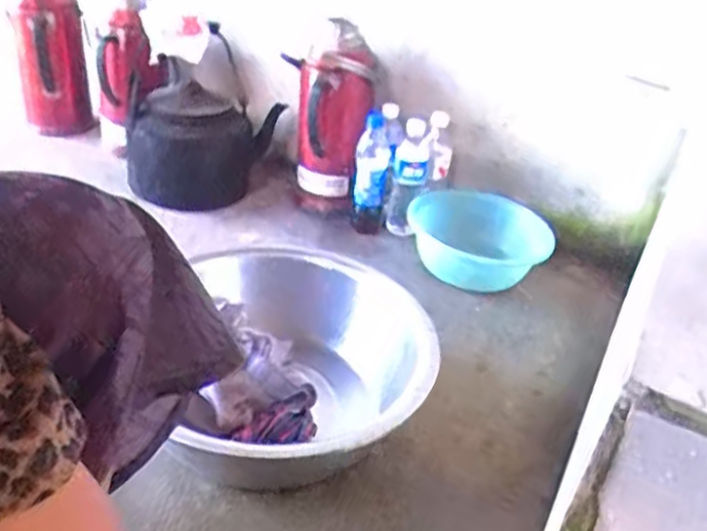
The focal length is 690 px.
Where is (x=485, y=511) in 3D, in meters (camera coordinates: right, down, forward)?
(0.156, 0.292, 0.824)

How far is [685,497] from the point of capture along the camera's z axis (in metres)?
0.486

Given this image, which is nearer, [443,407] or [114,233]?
[114,233]

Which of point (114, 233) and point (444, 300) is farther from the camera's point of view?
point (444, 300)

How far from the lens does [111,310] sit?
36.7 cm

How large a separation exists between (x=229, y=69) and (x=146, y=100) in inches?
7.11

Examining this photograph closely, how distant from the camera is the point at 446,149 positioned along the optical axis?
4.626 feet

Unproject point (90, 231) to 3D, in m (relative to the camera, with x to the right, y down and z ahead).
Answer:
(-0.138, -0.018, 0.361)

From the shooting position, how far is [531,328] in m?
1.146

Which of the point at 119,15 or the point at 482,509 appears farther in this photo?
the point at 119,15

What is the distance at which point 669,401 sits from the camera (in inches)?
18.36

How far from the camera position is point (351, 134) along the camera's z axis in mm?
1334

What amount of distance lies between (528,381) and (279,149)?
0.779 meters

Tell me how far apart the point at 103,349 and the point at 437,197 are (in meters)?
1.035

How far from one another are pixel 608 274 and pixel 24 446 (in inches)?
47.46

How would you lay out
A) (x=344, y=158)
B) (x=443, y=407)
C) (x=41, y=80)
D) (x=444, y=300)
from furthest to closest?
(x=41, y=80)
(x=344, y=158)
(x=444, y=300)
(x=443, y=407)

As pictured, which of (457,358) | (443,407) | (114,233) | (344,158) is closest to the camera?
(114,233)

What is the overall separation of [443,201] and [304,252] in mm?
397

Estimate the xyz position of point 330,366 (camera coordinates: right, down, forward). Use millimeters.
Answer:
(-34, 149, 1019)

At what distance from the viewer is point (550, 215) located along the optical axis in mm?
1389

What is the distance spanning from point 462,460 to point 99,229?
0.666 meters

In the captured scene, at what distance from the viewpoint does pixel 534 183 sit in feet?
4.657

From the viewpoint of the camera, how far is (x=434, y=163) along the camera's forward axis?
1.366m
